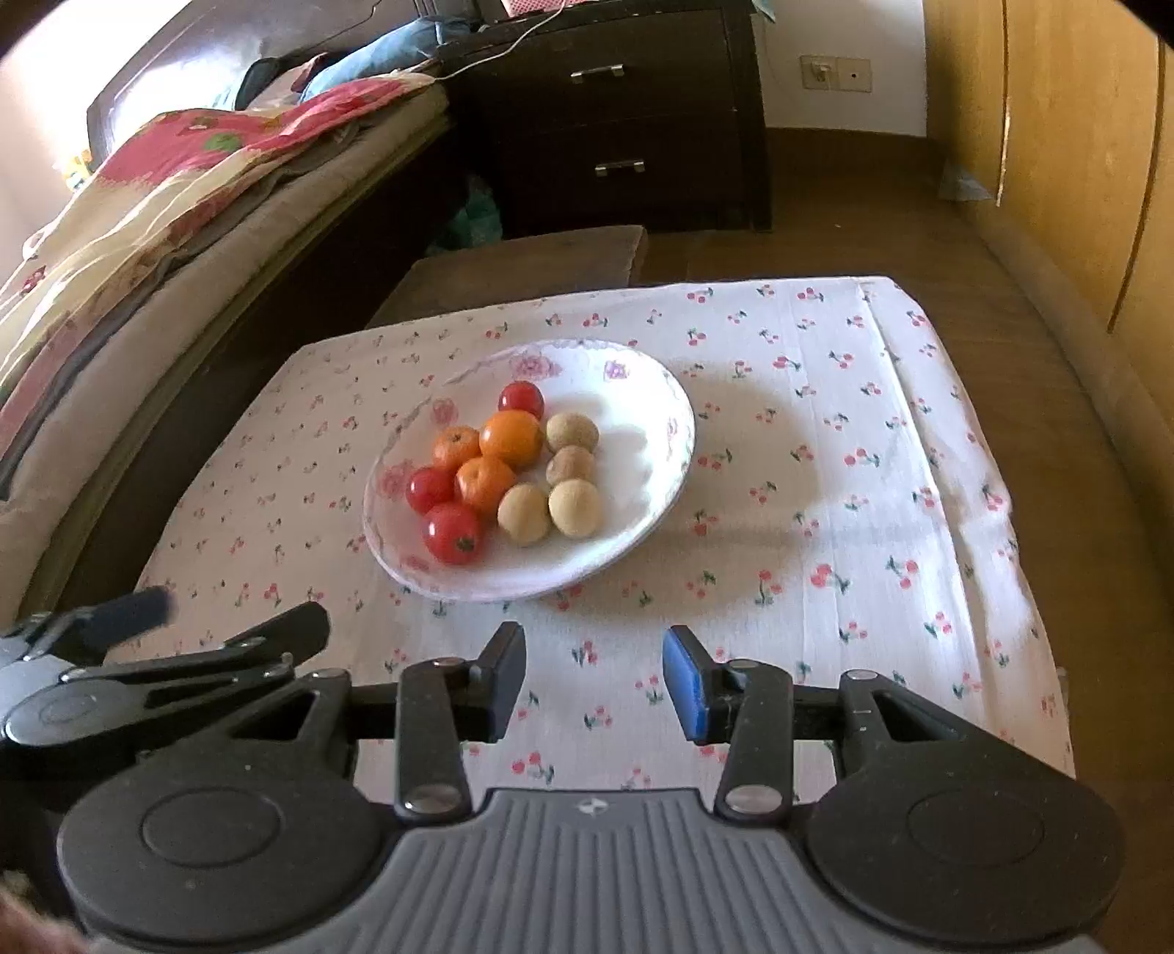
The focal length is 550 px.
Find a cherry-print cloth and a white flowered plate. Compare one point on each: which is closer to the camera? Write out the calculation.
Cherry-print cloth: at (837, 531), depth ≈ 24.1 cm
White flowered plate: at (642, 412), depth ≈ 30.1 cm
Compare the depths: 24.1 < 30.1
Closer: cherry-print cloth
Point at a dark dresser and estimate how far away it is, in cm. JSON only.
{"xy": [625, 111], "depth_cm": 77.9}
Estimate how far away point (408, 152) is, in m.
0.71
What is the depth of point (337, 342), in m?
0.48
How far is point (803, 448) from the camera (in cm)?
27.8
